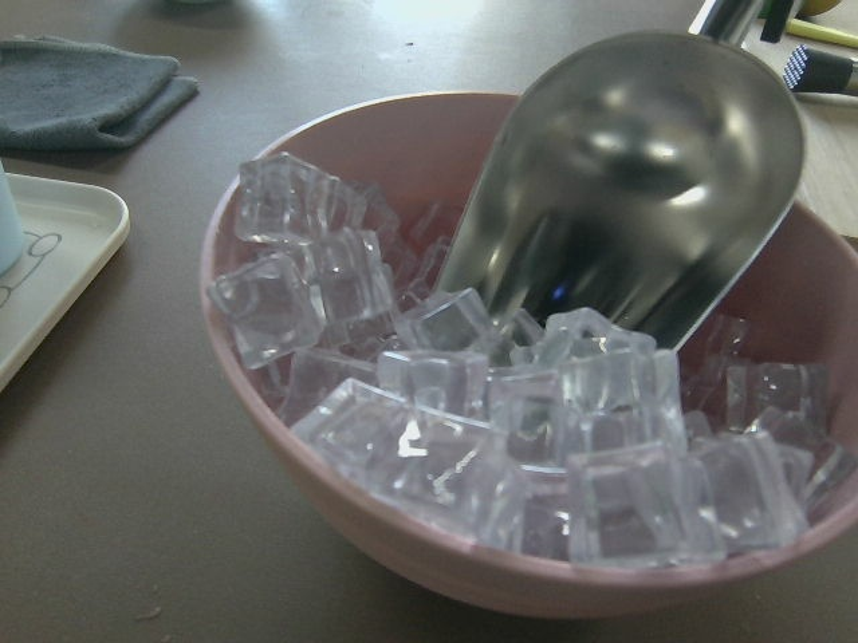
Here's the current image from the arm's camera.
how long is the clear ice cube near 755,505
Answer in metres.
0.023 metres
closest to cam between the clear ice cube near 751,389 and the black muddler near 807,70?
The clear ice cube
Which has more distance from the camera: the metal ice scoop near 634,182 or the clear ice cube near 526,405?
The metal ice scoop
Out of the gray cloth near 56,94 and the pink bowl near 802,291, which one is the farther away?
The gray cloth
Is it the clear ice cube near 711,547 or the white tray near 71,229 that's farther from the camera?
The white tray
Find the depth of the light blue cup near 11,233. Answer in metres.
0.295 metres
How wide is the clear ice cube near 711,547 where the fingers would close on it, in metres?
0.027 metres
